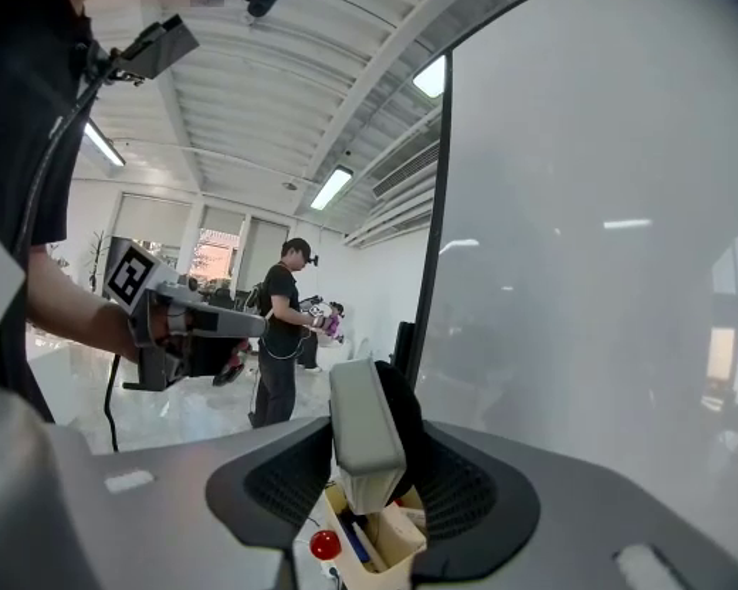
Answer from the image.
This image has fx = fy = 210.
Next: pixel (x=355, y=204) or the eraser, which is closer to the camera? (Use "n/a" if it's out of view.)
The eraser.
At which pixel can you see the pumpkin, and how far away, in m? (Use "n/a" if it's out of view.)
n/a
